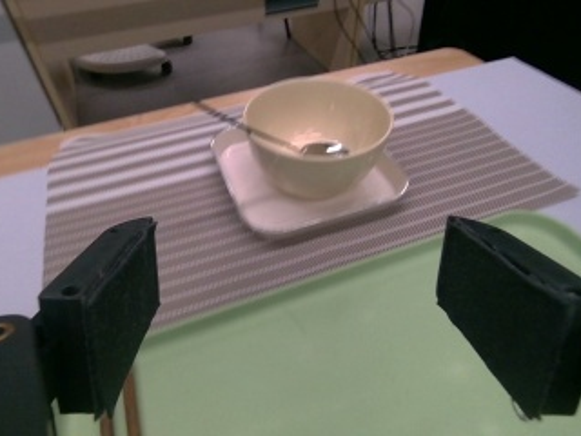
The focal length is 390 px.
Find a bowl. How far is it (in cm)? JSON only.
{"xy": [307, 109], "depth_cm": 36.8}
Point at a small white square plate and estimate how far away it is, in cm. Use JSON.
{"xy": [280, 215], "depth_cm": 33.2}
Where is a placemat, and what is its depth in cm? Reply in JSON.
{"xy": [135, 173], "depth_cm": 38.4}
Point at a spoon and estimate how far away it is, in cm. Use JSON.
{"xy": [329, 146], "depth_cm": 37.1}
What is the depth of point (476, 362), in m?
0.24
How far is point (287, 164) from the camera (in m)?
0.29
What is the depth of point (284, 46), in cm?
199.2
